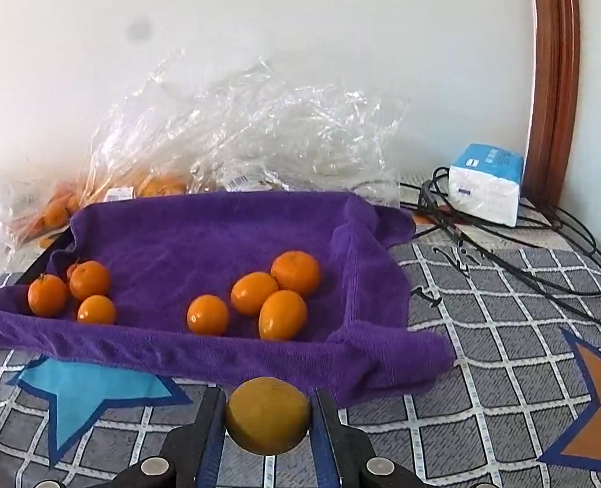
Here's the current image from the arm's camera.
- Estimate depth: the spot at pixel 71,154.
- About 0.511 m.
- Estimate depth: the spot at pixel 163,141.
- About 0.468 m.
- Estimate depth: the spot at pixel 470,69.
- About 0.454 m.
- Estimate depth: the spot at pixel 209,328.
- About 0.242 m.
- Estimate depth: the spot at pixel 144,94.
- About 0.393 m.
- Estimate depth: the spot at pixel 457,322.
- About 0.253 m.
